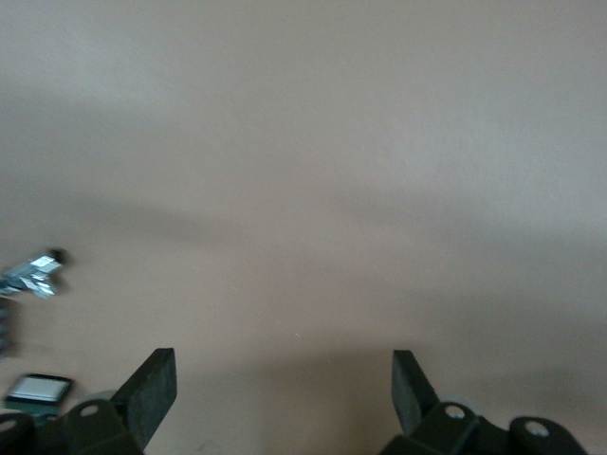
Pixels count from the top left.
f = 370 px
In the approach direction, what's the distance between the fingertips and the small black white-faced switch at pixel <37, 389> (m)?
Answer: 0.189m along the approach axis.
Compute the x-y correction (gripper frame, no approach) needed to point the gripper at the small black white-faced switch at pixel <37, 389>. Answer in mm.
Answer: Move the gripper 258mm to the left and 112mm down.
